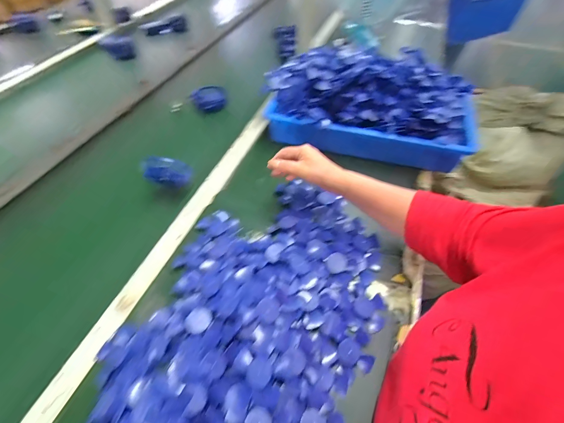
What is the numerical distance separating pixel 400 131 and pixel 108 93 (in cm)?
95.3

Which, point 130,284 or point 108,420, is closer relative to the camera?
point 108,420

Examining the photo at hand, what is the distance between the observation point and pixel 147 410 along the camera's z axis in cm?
32.4

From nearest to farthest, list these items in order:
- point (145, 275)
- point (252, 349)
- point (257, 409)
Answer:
point (257, 409) < point (252, 349) < point (145, 275)

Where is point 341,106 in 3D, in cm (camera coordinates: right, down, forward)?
(12.0, -21.3, 57.8)

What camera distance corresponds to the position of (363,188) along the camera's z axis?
0.442 metres

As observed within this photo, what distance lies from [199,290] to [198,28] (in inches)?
40.08

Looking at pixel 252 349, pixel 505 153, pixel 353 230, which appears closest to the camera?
pixel 252 349

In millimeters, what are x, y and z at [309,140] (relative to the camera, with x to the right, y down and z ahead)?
(62, -159, 638)

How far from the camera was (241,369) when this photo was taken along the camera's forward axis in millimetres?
358

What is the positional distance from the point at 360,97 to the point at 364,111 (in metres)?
0.027

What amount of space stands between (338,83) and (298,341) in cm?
48.2

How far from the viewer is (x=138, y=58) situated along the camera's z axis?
0.992 meters

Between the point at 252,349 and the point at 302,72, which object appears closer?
the point at 252,349

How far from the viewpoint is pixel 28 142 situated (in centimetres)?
79.1

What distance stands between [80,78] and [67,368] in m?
0.895

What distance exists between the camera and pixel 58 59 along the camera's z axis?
89.1 cm

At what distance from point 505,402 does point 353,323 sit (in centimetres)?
21.9

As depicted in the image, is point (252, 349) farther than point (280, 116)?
No

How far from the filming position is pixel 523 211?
31.7 cm

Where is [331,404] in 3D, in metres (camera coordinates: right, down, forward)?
(0.061, 0.237, 0.351)

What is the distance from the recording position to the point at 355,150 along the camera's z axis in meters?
0.622

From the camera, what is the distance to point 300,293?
0.415m
